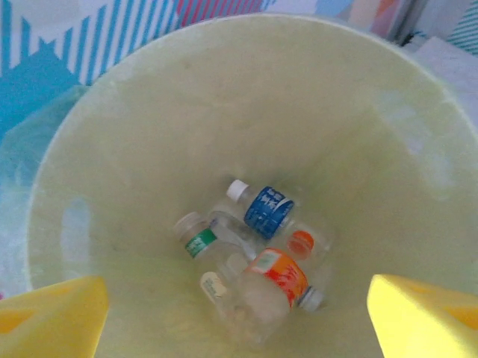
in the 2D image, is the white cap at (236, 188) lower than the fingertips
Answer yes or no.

no

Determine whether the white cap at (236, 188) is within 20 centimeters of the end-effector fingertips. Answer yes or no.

no

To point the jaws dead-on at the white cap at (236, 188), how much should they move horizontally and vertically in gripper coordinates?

right 0.2 centimeters and down 11.3 centimeters

